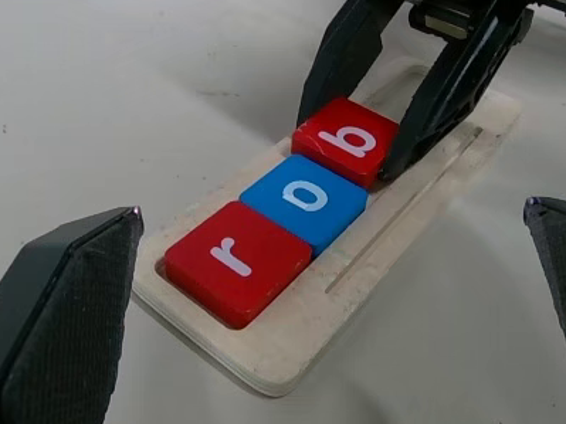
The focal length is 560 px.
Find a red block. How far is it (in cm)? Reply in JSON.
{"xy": [234, 263], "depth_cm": 15.5}
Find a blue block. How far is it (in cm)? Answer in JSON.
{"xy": [301, 194], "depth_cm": 17.6}
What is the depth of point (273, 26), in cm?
28.1
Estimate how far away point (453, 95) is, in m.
0.187
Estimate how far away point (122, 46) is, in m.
0.256
